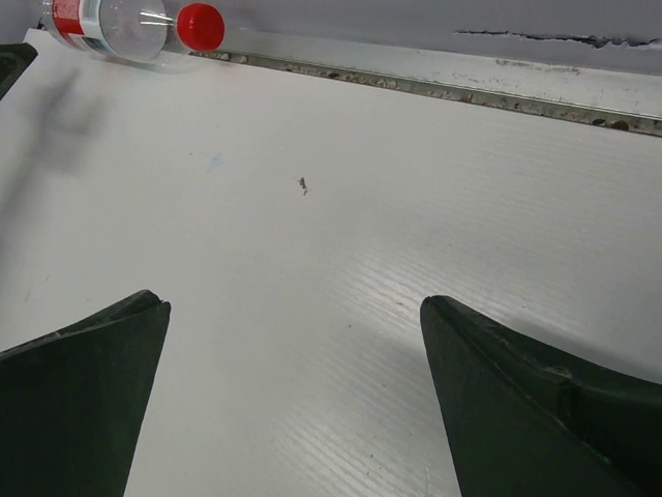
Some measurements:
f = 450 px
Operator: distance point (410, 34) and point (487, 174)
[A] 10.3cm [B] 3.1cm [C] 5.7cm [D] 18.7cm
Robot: A
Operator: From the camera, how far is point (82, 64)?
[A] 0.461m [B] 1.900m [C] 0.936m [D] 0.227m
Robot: A
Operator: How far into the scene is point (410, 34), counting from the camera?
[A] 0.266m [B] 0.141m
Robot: A
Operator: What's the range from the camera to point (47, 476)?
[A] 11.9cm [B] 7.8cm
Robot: B
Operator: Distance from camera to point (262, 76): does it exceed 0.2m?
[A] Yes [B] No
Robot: A
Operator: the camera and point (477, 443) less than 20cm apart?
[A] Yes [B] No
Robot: A
